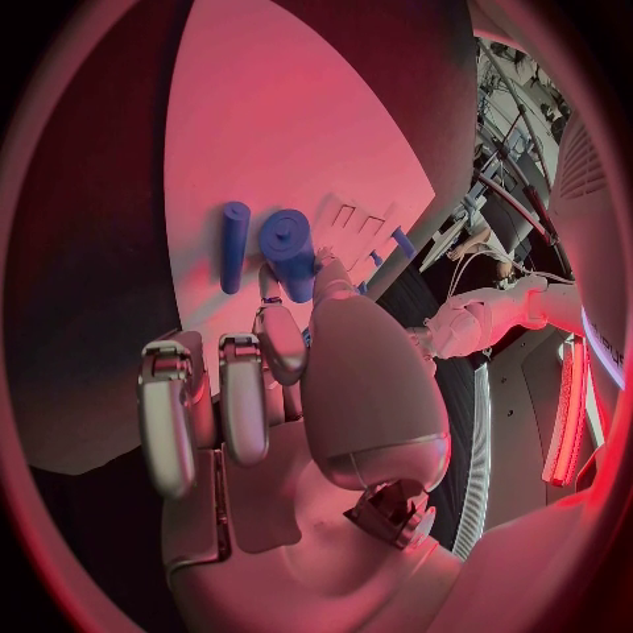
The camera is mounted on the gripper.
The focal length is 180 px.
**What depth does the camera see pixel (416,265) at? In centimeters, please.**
The depth is 194.9 cm.

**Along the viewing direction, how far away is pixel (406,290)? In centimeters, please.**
180.5 cm from the camera.

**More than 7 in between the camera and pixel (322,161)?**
no

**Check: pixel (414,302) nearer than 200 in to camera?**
yes

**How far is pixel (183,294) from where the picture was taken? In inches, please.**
Roughly 4.0 in from the viewpoint.

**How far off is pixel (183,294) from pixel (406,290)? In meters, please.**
Just about 2.067 m.

